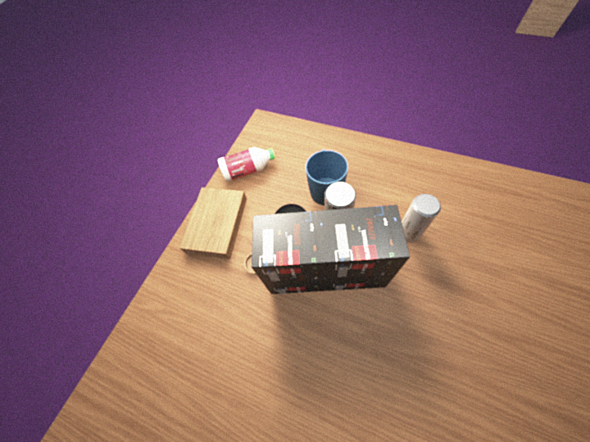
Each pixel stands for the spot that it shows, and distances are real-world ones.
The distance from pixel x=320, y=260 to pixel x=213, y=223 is 13.4 inches.
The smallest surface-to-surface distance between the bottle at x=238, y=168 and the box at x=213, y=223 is 1.4 inches.
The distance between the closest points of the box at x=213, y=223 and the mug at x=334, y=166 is 6.6 inches.
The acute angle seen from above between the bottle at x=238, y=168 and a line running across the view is 20 deg.
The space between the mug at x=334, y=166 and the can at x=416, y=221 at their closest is 6.0 inches.
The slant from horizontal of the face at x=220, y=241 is 0 deg.
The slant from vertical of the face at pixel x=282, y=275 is 0 deg.
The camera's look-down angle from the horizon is 62 deg.
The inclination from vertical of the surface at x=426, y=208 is 90 deg.
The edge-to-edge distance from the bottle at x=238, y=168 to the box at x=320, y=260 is 9.3 inches.
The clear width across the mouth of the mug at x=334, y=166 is 3.6 inches.
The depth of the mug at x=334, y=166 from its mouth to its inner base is 4.0 inches.
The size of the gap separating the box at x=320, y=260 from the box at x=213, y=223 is 3.8 inches.
